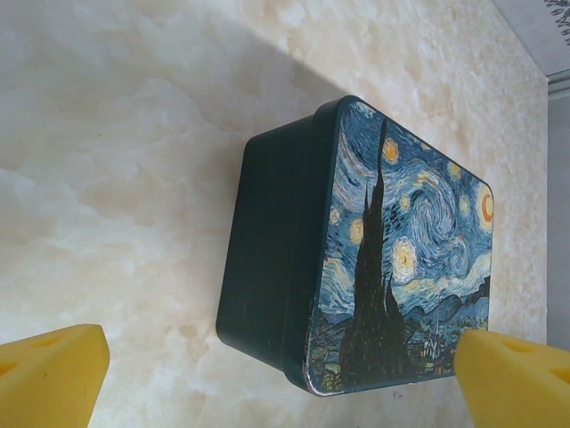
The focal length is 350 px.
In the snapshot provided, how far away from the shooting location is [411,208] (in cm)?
18.2

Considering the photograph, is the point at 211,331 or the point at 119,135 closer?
the point at 119,135

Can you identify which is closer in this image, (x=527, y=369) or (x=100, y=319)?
(x=527, y=369)

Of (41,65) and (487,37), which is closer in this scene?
(41,65)

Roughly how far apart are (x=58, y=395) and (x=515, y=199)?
58.4 centimetres

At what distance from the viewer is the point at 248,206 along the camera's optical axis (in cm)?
19.1

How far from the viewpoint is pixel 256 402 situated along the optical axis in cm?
20.6

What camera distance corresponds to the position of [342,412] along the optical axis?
25.3 centimetres

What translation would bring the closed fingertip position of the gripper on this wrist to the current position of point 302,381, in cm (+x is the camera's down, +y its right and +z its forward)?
(2.9, 0.8, 4.0)

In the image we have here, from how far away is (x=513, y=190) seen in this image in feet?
1.640

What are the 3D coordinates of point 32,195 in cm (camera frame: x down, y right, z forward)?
(-0.9, -10.1, 14.2)

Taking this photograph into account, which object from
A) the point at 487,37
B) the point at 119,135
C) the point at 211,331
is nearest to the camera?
the point at 119,135

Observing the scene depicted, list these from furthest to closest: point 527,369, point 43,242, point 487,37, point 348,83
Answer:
point 487,37
point 348,83
point 43,242
point 527,369

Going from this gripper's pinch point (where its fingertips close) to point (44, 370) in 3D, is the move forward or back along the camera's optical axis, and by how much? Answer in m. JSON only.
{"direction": "back", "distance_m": 0.023}

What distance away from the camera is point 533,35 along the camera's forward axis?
1.927ft

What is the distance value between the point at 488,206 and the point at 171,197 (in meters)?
0.215

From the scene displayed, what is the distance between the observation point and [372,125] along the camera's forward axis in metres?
0.163

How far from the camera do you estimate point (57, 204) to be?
147 mm

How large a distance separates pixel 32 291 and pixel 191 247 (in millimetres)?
71

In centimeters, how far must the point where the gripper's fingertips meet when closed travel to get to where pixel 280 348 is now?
5.8

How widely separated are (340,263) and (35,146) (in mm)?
135

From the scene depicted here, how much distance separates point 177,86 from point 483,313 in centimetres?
24.0

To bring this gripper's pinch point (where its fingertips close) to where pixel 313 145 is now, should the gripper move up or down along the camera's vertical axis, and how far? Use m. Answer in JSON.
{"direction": "up", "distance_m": 0.066}

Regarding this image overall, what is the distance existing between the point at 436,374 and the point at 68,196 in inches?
8.18

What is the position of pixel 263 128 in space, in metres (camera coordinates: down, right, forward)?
(-0.055, -0.010, 0.217)

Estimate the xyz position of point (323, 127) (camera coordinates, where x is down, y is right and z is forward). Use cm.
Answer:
(-3.9, 1.9, 15.3)

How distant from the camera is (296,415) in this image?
0.226m
